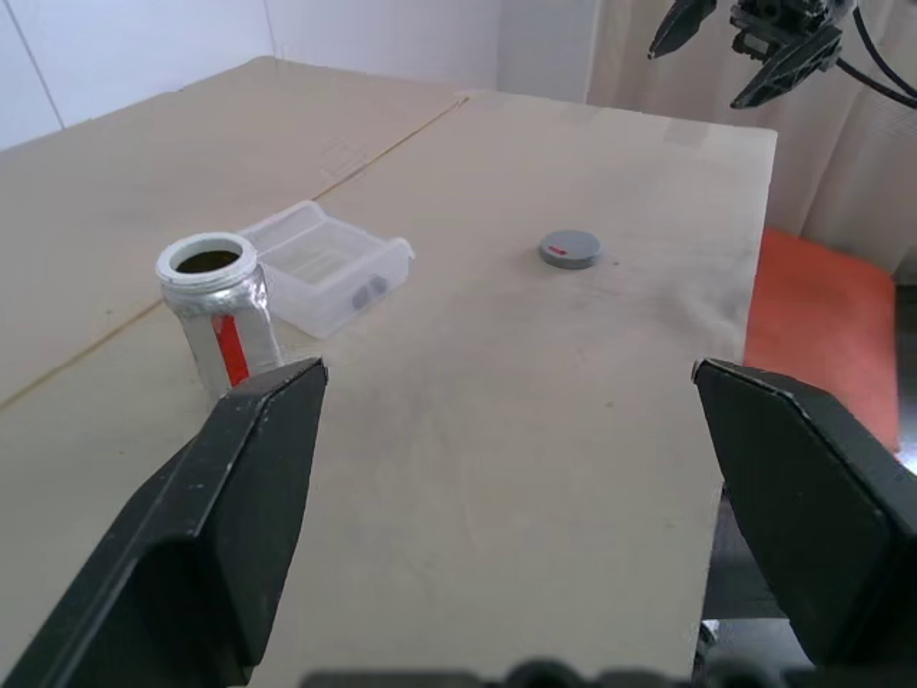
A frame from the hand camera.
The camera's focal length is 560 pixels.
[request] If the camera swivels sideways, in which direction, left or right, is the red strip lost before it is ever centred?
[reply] Right
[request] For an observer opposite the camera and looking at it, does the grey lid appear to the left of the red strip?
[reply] Yes
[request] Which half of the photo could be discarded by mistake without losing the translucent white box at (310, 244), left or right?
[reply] Right
